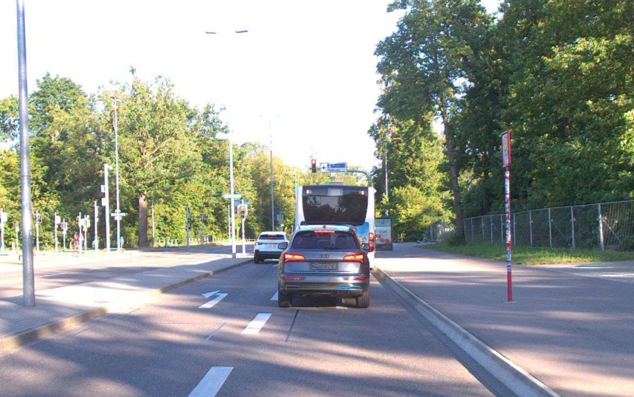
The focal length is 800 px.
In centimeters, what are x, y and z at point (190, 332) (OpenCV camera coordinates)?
(-194, 195, 1217)

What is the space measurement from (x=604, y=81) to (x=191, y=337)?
26514mm

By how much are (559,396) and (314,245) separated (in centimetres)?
936

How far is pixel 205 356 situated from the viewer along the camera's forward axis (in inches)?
390

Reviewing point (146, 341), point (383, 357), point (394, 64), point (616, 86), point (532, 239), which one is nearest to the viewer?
point (383, 357)

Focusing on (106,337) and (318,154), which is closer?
(106,337)

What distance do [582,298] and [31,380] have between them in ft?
33.3

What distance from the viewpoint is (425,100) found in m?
53.5

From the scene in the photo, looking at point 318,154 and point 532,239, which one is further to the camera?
point 318,154

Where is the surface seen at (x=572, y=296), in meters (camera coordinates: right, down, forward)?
(4.93, 1.79, 15.23)

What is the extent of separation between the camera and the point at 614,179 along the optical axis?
3085cm

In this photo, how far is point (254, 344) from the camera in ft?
35.8

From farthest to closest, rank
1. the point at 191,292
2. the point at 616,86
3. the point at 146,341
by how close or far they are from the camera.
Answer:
the point at 616,86 → the point at 191,292 → the point at 146,341

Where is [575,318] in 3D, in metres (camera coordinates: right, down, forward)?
(3.86, 1.71, 11.73)

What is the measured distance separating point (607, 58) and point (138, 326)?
25343 mm

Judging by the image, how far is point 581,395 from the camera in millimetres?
6536

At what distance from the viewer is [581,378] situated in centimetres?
725

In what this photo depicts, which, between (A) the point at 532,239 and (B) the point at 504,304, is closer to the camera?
(B) the point at 504,304

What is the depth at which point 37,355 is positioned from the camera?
989 centimetres

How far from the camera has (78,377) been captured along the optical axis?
27.4ft

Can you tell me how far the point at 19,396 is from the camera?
7.44 metres

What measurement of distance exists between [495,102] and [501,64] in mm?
2492

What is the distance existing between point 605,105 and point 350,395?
92.5 feet
